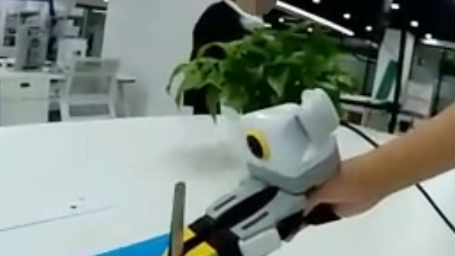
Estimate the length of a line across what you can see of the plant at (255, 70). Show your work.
Real span ~ 36.4 cm
Edges: (172, 76), (341, 65)
Apparent span = sqrt((341 - 172)**2 + (76 - 65)**2) = 169 px
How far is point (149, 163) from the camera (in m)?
0.757
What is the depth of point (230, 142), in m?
1.075
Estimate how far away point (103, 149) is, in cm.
81.8
